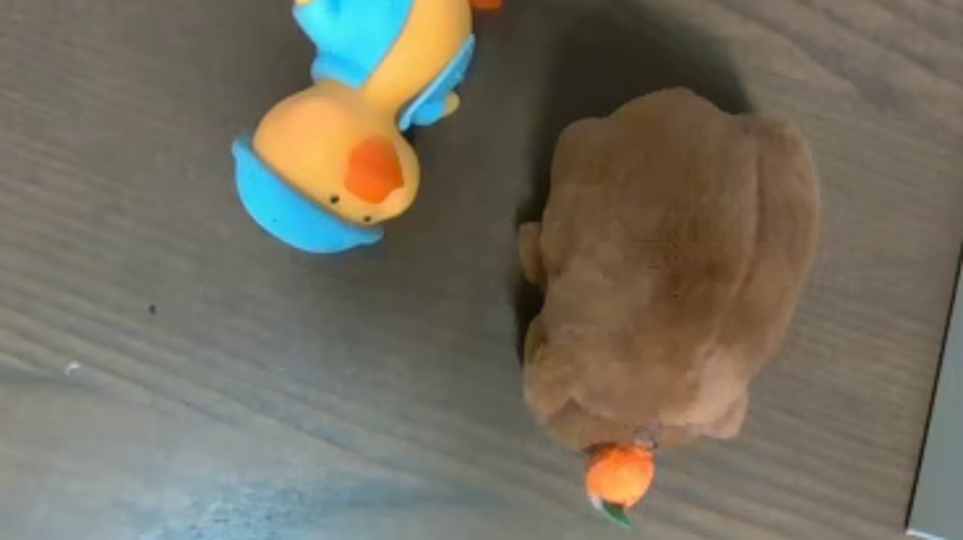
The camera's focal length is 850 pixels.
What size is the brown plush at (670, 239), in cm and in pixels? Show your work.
Real size ≈ 10.7 cm
Opposite edges: (580, 447), (726, 112)
Size in the image = √((726 - 580)² + (447 - 112)²) = 365 px
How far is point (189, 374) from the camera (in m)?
0.29
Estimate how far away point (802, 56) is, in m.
0.32
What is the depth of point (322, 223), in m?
0.26
